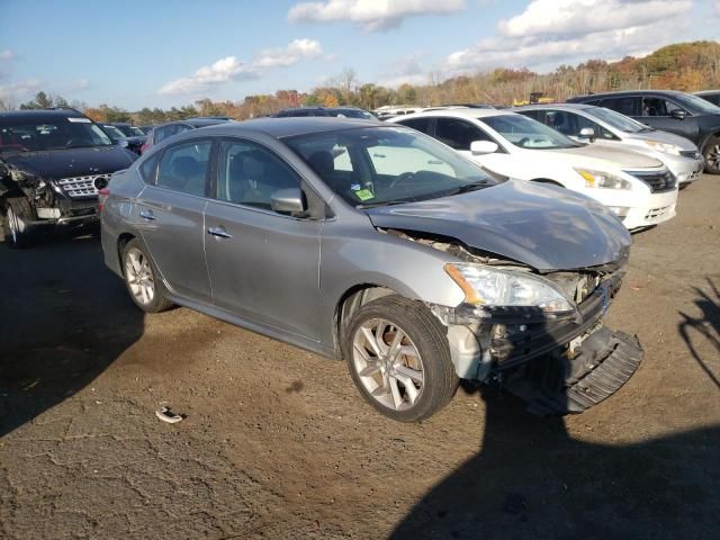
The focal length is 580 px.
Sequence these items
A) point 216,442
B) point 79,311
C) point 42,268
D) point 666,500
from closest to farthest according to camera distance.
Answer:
point 666,500 < point 216,442 < point 79,311 < point 42,268

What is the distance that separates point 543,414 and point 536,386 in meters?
0.22

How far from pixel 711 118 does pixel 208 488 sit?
40.9 feet

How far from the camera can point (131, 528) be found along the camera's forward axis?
2729 mm

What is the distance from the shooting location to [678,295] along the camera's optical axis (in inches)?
206

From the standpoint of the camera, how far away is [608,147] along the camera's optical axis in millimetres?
8164

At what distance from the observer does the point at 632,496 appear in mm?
2723

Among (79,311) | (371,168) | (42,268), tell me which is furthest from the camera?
(42,268)

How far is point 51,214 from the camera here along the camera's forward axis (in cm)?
800

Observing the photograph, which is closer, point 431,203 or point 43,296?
point 431,203

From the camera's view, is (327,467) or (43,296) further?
(43,296)

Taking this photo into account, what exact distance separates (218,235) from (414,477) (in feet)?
7.36

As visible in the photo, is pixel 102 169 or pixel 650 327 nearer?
pixel 650 327

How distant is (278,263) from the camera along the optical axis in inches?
152

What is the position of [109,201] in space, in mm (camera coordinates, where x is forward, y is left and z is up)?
(5617, 2413, 656)

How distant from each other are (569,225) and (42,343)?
14.2 feet

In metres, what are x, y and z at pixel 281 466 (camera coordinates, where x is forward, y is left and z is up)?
(3.16, 0.42, -1.06)

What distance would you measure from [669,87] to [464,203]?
1344 inches

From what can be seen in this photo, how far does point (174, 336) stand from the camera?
5008mm

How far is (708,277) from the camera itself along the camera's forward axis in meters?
5.65

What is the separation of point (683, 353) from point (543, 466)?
1.80 m

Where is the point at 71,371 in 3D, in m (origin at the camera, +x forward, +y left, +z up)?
(4.43, 2.20, -0.77)

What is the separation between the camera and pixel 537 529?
256cm
